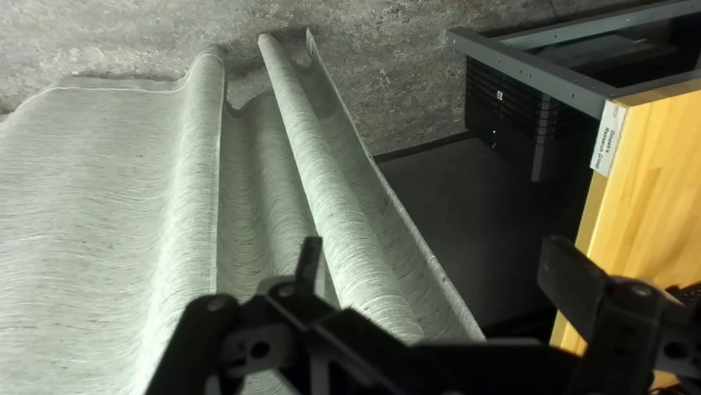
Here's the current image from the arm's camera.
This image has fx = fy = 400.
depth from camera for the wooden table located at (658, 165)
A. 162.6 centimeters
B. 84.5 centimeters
B. 84.5 centimeters
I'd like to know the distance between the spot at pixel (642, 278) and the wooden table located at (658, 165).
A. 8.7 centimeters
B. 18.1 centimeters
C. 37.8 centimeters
C. 37.8 centimeters
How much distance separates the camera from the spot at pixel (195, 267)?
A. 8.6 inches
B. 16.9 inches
B. 16.9 inches
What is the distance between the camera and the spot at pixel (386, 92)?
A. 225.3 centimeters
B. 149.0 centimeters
B. 149.0 centimeters
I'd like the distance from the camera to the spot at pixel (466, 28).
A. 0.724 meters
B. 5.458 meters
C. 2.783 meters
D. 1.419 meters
D. 1.419 meters
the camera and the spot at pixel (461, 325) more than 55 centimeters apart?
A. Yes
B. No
B. No
